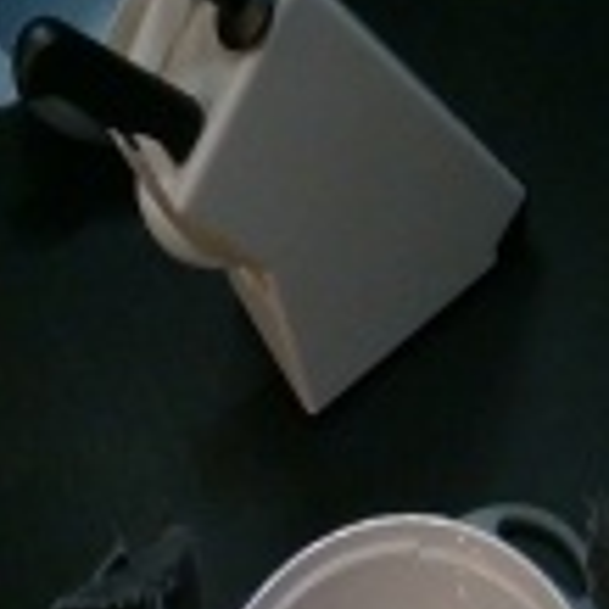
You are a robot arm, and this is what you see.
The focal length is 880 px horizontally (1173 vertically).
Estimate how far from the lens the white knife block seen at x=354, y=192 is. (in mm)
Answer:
309 mm.
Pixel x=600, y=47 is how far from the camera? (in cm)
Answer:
43.2 cm.
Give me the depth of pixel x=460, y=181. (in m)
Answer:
0.337 m.
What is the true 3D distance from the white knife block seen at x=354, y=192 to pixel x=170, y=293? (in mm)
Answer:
135 mm.
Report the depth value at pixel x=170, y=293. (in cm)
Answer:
41.5 cm.
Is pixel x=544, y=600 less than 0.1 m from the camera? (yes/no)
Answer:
No.
